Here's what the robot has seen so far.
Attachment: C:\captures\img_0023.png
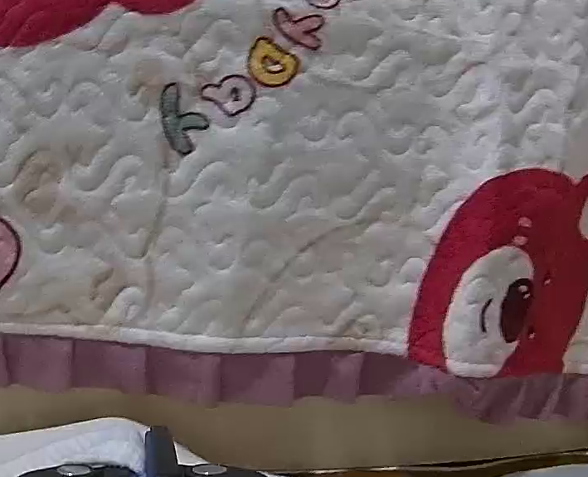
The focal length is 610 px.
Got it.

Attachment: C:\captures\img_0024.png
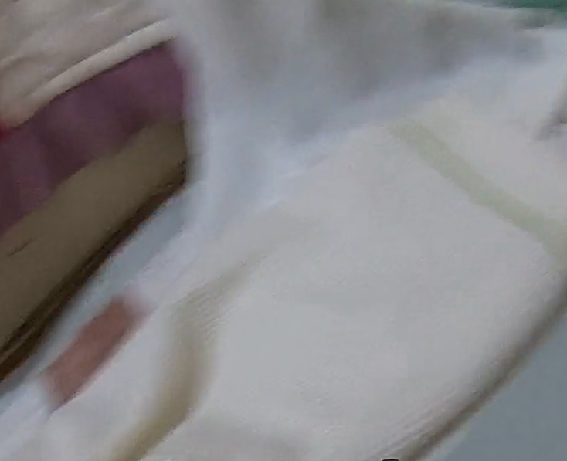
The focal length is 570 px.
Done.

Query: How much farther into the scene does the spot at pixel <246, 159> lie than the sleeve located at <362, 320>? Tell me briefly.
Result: Roughly 98 mm.
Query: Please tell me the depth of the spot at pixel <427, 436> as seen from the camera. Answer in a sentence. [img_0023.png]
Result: I'd say 532 mm.
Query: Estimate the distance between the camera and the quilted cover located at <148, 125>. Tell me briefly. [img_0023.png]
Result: Somewhere near 436 mm.
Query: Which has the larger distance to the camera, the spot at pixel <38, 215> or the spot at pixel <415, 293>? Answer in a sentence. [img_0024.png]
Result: The spot at pixel <38, 215> is further.
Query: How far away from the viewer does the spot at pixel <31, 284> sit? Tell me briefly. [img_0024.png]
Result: 329 mm, roughly.
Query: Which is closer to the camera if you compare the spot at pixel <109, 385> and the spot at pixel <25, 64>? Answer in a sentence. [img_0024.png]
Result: The spot at pixel <109, 385> is nearer the lens.
